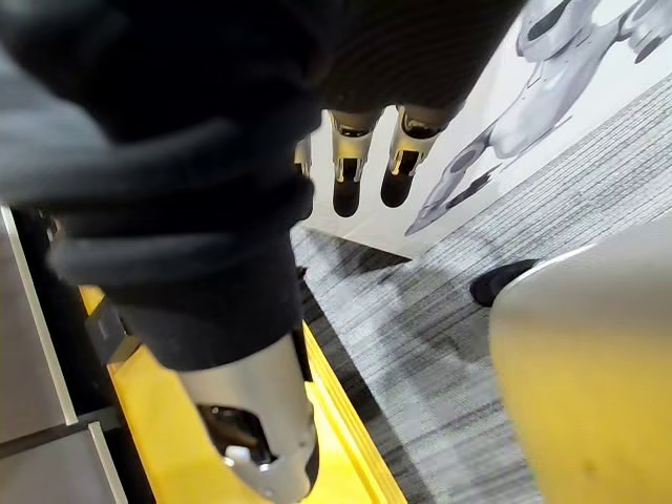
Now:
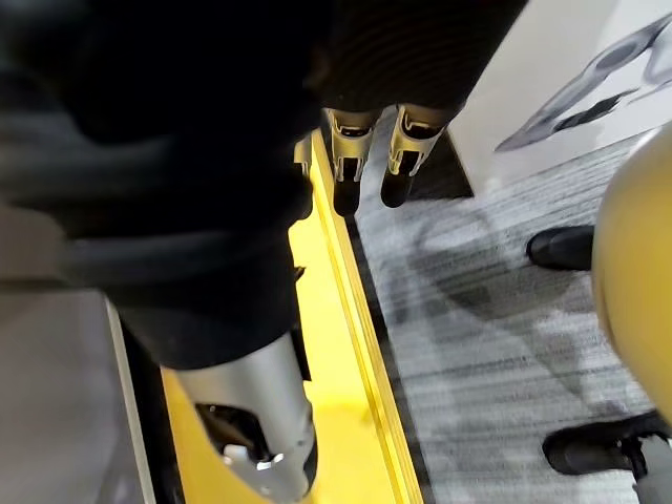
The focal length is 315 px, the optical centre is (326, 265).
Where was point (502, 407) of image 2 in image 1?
[504, 455]
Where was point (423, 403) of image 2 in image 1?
[430, 471]
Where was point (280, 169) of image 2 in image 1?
on the gripper
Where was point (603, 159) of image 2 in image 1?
[509, 203]
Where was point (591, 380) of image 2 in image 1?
hidden
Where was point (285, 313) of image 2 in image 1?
on the gripper
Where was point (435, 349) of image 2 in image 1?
[424, 410]
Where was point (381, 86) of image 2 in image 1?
on the gripper
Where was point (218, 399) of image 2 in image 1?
on the gripper
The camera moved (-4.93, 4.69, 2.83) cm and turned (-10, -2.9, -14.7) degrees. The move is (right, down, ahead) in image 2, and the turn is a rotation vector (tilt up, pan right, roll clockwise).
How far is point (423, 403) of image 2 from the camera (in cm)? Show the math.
Match in image 1: (430, 471)
Lens distortion: small
Corrected for the turn = (430, 471) rotated by (10, 2.9, 14.7) degrees = (392, 422)
Disparity in x = 392 - 423 = -31 px
Pixels from centre = 392 - 326 = 66 px
Depth = (focal length * move right - pixels from centre * move ahead) / disparity = (315 * (-4.93) - 66 * 2.83) / (-31) = (-1552.95 - 186.78) / (-31) = -1739.73 / (-31) = 56.1 cm
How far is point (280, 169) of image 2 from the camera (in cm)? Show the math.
Match in image 1: it moves with the camera, so can't triangulate
Estimated depth ~ 5.8 cm
